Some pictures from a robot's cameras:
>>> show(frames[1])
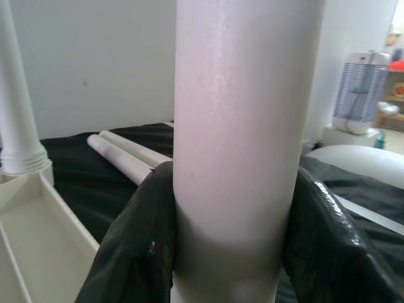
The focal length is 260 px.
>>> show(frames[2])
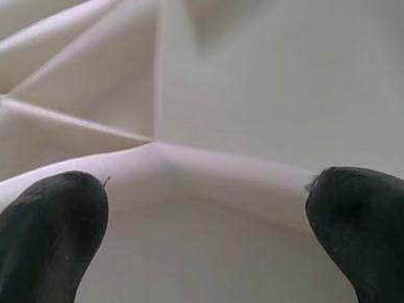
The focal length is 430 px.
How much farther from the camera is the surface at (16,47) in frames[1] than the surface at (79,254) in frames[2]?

209 millimetres.

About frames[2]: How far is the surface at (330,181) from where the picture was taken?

About 94 millimetres.

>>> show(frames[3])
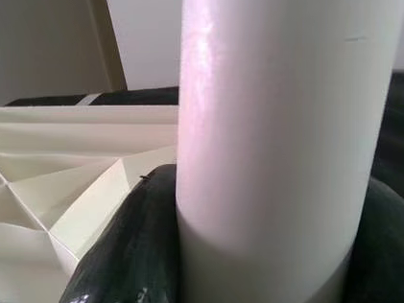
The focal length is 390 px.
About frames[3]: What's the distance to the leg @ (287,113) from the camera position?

About 55 millimetres.

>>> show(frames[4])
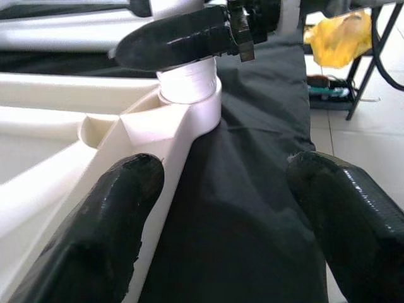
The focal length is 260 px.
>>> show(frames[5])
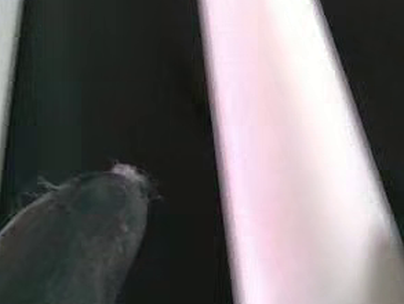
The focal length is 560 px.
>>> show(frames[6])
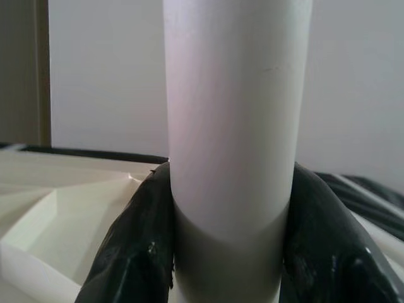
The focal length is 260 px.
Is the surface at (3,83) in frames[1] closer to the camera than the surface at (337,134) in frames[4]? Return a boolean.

True

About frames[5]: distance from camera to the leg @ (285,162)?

About 113 millimetres.

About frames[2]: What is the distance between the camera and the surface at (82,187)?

About 90 millimetres.

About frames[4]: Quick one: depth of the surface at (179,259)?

About 154 millimetres.

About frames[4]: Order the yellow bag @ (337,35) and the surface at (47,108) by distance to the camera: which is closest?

The surface at (47,108).

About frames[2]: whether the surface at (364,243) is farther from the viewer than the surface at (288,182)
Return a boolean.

False

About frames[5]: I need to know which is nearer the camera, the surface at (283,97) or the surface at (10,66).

The surface at (283,97).

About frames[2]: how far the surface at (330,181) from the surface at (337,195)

About 5 millimetres.

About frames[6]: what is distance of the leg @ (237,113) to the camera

About 56 millimetres.

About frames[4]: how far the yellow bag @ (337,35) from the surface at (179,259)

About 941 millimetres.

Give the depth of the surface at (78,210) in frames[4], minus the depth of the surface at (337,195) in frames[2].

-27 millimetres.

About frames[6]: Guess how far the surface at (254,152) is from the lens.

About 58 millimetres.

